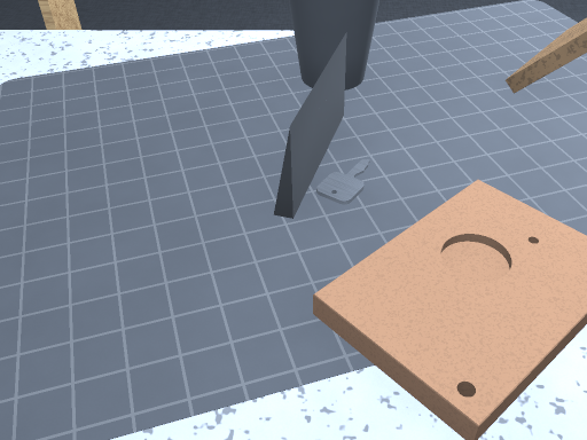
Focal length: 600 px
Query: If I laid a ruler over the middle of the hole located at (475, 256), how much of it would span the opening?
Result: 4 cm
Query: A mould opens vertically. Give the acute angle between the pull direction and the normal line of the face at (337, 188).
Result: 2°
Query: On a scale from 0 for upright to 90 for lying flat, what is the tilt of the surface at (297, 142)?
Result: 0°
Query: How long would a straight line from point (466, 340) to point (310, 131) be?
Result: 17 cm
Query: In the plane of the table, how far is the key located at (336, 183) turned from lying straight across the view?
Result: 55°
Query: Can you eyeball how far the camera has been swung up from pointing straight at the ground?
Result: 49°
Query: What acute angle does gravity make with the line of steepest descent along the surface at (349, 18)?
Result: 8°
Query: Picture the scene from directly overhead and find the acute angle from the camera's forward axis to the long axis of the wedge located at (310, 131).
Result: 19°
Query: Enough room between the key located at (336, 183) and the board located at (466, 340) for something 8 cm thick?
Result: nope
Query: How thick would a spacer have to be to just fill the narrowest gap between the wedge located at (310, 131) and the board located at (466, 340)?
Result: 7 cm
